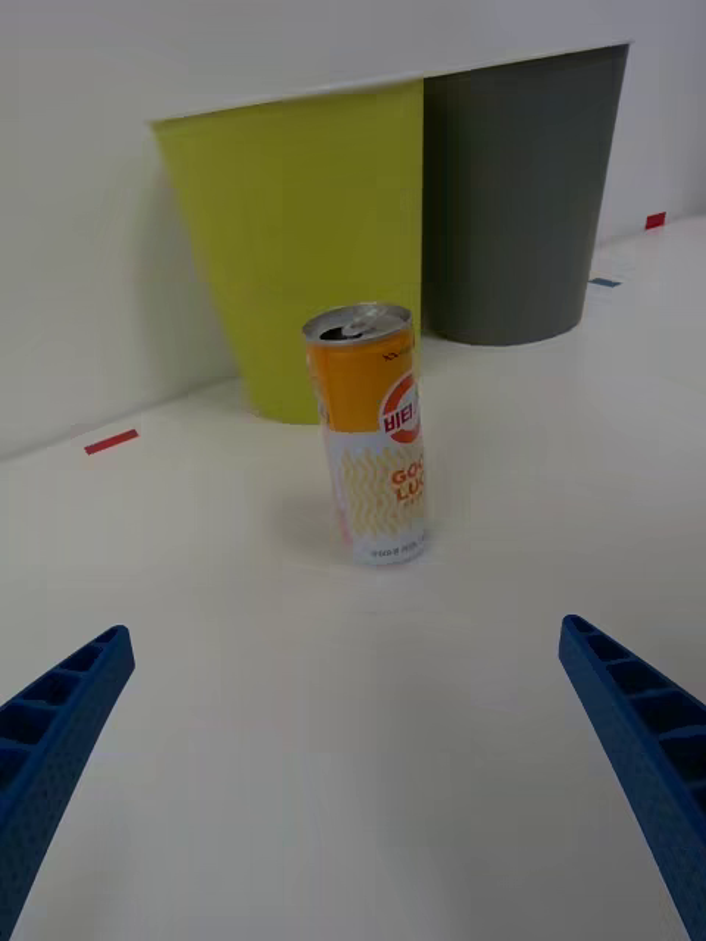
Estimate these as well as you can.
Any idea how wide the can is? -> 4.8 centimeters
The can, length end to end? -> 13.7 centimeters
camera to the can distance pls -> 27.4 centimeters
